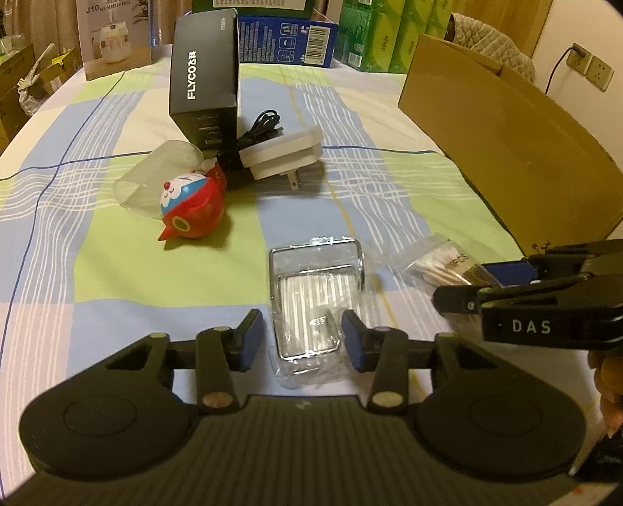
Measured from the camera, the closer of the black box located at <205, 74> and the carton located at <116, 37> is the black box.
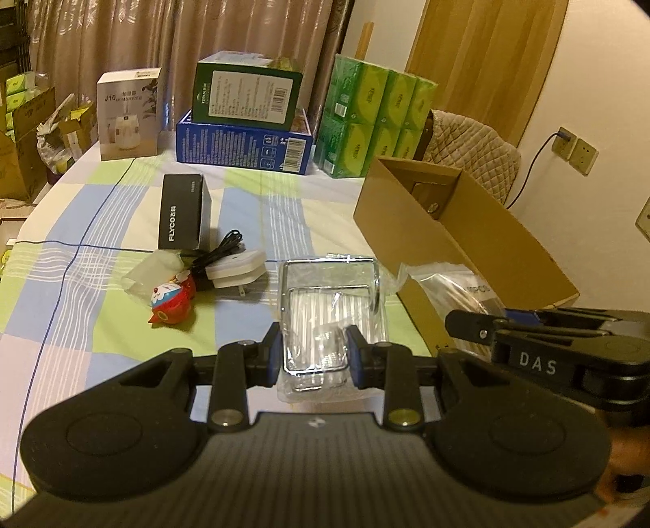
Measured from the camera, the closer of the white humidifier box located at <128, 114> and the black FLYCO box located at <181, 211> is the black FLYCO box.
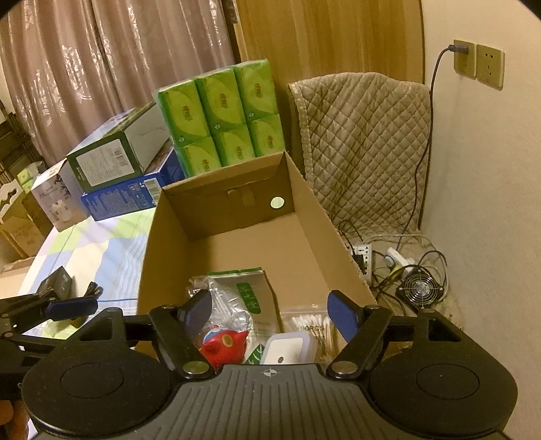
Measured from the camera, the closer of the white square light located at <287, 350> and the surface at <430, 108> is the white square light located at <287, 350>.
